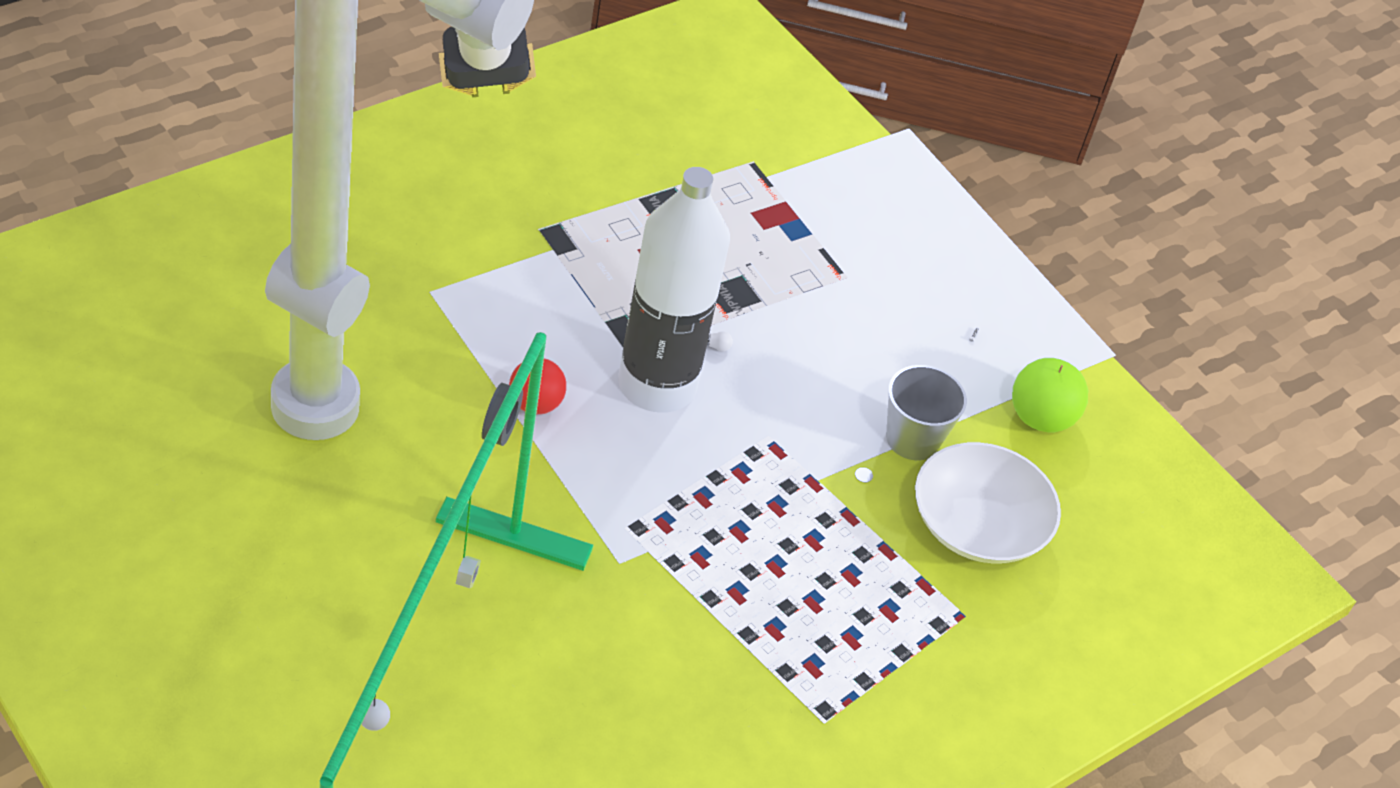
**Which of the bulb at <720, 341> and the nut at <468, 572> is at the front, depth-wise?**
The closer one is the nut.

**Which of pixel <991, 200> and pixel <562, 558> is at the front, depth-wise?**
The closer one is pixel <562, 558>.

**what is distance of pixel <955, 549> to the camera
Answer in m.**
I'd estimate 2.27 meters.

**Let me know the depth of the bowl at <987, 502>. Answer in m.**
2.36 meters from the camera.

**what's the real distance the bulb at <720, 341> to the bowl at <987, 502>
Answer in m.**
roughly 0.34 meters

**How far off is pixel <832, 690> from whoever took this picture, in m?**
The camera is 2.17 meters from pixel <832, 690>.

